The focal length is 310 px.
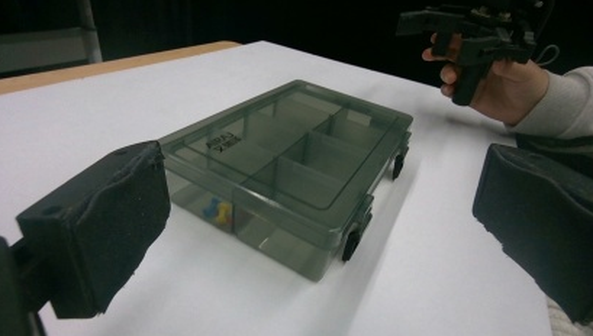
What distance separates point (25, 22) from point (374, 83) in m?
1.54

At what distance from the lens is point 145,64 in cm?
50.5

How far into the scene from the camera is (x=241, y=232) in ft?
0.65

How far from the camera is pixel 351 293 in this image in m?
0.18

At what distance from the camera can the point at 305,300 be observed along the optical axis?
17.4 cm

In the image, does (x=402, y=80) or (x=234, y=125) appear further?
(x=402, y=80)

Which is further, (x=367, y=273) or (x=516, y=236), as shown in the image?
(x=367, y=273)

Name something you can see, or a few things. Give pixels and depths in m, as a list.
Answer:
- box (289, 168): 0.212 m

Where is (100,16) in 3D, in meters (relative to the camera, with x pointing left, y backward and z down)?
(0.904, -1.438, -0.700)

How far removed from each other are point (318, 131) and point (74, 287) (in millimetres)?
232

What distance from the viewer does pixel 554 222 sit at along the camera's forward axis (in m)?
0.07

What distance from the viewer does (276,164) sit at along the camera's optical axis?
21.6 cm

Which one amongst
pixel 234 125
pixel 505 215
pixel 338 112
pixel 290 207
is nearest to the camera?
pixel 505 215

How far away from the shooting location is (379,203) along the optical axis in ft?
0.85

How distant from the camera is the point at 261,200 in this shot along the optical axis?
173mm

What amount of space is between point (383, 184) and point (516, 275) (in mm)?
117

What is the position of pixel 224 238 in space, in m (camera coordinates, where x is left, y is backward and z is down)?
(0.047, -0.203, 0.045)

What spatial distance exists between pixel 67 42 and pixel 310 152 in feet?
5.51
